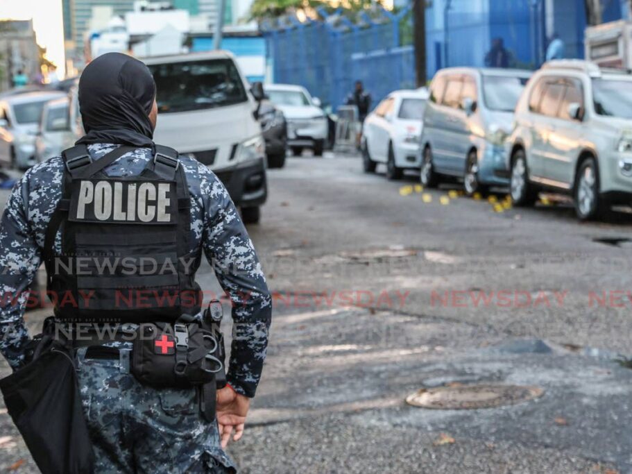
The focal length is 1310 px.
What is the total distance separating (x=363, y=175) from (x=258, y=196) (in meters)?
10.6

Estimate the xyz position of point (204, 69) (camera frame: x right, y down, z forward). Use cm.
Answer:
(-127, -190, 1481)

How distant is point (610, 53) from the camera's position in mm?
23255

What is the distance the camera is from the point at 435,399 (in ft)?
21.4

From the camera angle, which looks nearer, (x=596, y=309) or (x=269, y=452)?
(x=269, y=452)

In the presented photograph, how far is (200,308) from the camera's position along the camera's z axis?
3417 millimetres

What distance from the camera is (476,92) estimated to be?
19494 mm

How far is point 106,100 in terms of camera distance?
3297 mm

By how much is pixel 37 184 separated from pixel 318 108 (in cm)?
2796

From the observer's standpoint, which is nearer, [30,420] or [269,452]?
[30,420]

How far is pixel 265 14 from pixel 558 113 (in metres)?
51.3

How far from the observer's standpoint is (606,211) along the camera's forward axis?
48.4 ft

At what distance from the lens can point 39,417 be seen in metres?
3.19

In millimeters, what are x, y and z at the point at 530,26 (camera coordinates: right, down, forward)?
(5273, -5171, 32146)

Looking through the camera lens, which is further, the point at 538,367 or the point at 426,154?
the point at 426,154

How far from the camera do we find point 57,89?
4387 centimetres

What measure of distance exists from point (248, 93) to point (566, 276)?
17.6ft

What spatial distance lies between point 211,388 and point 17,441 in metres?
2.97

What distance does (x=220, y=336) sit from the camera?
3.36 metres

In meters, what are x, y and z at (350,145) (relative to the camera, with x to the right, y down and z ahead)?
(0.94, -2.49, 35.44)

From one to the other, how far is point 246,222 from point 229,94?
5.08 feet

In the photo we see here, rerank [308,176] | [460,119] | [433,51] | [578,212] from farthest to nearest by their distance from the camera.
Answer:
[433,51] > [308,176] > [460,119] > [578,212]

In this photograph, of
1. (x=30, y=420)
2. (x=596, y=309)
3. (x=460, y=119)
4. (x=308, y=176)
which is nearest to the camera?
(x=30, y=420)
